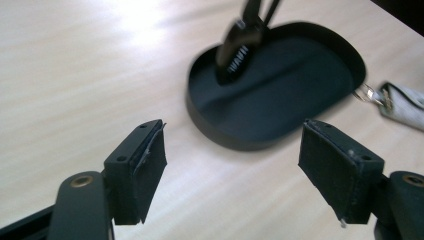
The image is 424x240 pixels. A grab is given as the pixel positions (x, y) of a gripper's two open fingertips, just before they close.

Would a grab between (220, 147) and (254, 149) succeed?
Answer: No

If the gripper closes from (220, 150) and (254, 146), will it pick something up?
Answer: No

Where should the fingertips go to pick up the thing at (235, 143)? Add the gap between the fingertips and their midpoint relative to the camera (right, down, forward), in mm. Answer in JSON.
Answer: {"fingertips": [[220, 160], [224, 126]], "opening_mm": 44, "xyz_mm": [12, 26, 246]}

